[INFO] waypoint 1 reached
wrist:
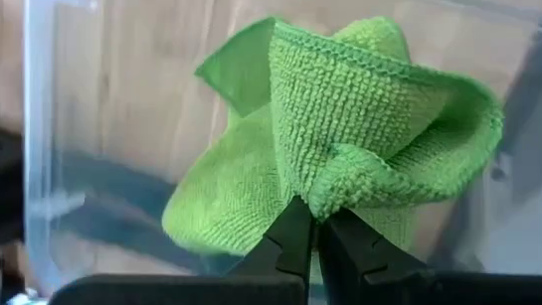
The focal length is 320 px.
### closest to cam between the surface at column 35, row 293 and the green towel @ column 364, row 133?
the green towel @ column 364, row 133

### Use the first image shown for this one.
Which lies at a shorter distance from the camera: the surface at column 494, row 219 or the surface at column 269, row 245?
the surface at column 269, row 245

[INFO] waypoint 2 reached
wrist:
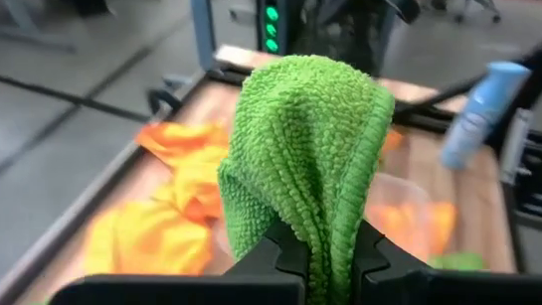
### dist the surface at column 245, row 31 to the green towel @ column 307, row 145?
roughly 120.8 inches

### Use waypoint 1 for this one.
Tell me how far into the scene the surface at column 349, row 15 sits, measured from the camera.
roughly 9.1 inches

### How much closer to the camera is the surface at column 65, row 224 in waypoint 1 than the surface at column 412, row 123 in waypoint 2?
16.7 inches

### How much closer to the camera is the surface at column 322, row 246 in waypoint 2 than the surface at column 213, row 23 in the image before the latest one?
6.8 inches

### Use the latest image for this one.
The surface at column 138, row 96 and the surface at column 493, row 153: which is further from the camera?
the surface at column 138, row 96

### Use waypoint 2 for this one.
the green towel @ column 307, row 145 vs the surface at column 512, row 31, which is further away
the surface at column 512, row 31

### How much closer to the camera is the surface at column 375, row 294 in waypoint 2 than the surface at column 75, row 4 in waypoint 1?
8.5 inches

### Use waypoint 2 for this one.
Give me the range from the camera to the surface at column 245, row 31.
roughly 115.8 inches

